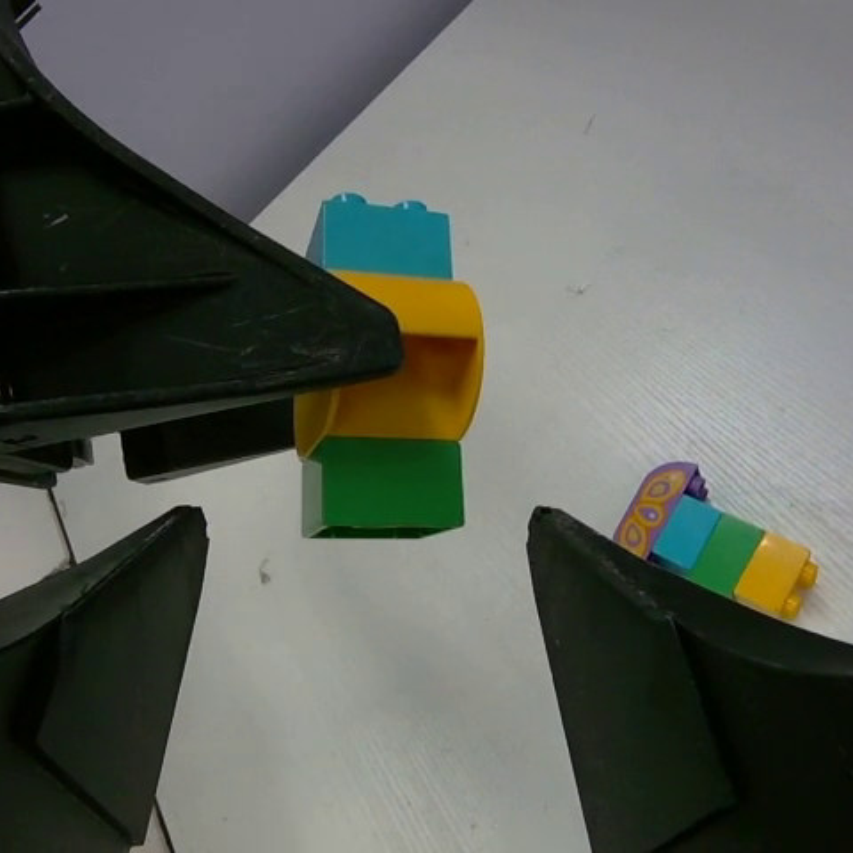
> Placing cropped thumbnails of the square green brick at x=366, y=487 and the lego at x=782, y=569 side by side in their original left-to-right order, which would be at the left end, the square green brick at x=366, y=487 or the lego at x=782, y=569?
the square green brick
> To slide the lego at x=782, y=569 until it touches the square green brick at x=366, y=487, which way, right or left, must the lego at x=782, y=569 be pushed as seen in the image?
left
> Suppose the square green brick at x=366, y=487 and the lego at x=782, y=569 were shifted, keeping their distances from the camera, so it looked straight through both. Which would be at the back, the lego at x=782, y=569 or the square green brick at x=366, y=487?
the lego
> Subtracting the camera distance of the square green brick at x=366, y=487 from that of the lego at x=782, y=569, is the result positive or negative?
positive
